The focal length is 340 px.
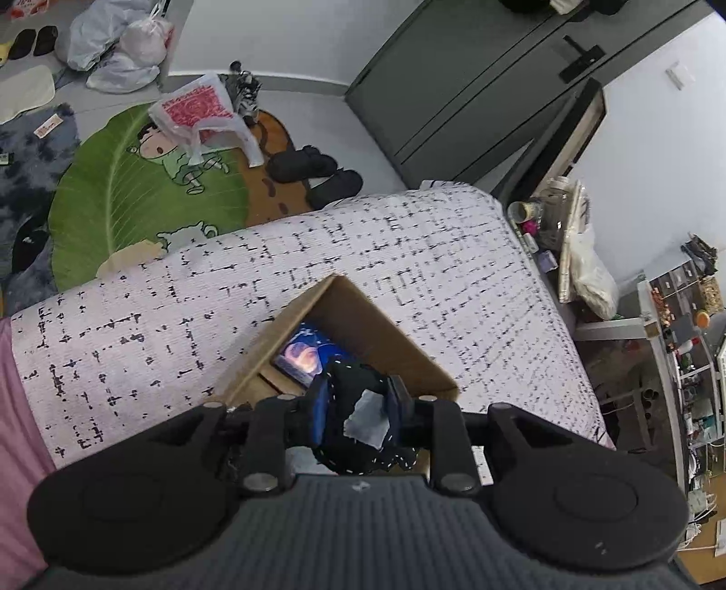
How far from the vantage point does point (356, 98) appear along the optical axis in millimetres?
1385

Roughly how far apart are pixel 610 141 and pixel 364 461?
3.937ft

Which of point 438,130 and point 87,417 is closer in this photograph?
point 87,417

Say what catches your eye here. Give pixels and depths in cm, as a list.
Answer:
- green leaf-shaped cartoon rug [136, 191]: 68.7 cm
- dark grey wardrobe [477, 77]: 100.3 cm

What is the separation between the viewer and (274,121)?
1067 millimetres

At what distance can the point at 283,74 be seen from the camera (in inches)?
43.22

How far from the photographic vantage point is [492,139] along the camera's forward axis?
106.9cm

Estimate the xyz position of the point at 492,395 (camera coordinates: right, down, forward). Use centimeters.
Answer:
(18.4, 12.9, 43.3)

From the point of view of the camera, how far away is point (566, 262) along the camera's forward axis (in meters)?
0.767

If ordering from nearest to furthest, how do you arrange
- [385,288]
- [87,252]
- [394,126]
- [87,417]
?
1. [87,417]
2. [385,288]
3. [87,252]
4. [394,126]

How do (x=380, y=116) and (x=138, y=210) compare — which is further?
(x=380, y=116)

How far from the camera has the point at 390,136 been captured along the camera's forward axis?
1.346 m

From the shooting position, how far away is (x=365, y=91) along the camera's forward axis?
4.404ft

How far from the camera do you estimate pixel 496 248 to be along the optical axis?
24.12 inches

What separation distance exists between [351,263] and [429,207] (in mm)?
205

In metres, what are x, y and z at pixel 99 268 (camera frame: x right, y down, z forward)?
(-0.574, -0.076, 0.579)

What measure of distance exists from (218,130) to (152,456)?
964 mm

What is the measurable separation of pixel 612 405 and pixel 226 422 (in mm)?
1247
